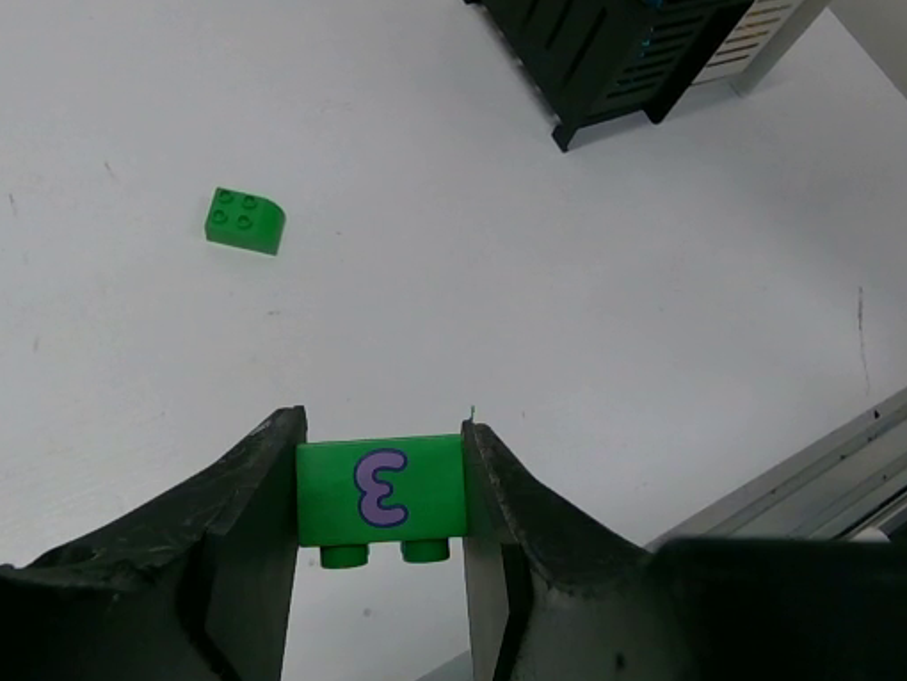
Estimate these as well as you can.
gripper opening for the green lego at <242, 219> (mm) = 49
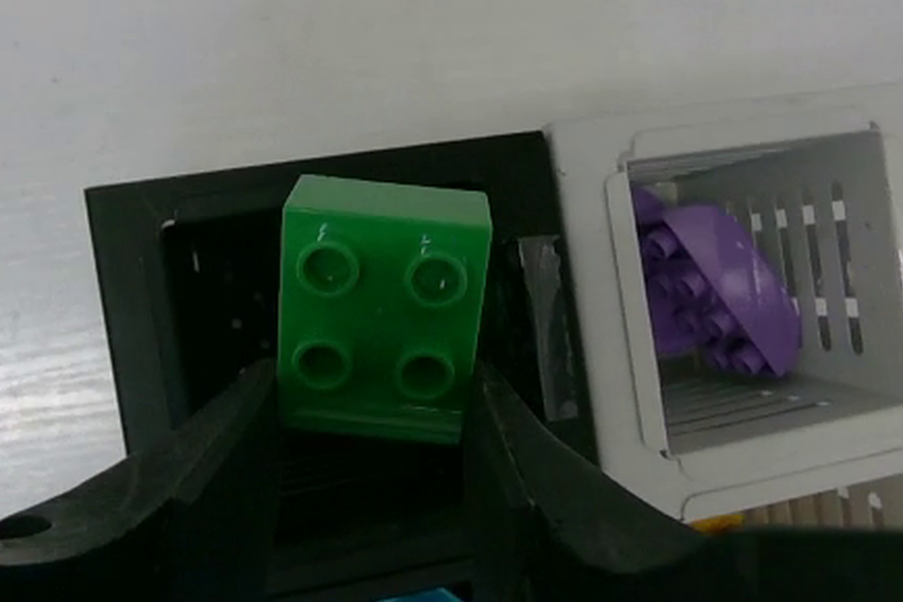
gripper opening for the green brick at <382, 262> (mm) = 30
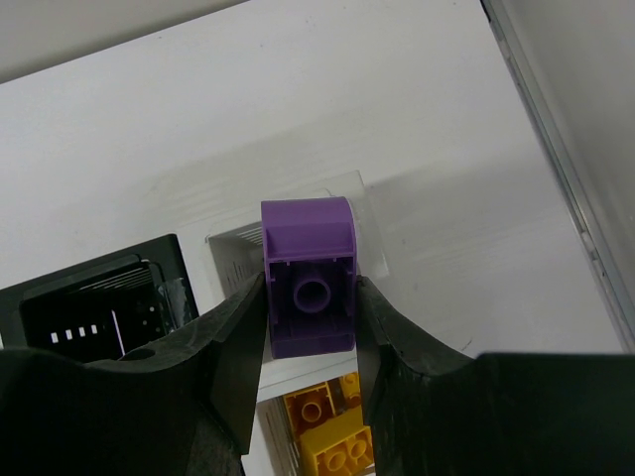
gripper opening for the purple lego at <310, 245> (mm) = 32
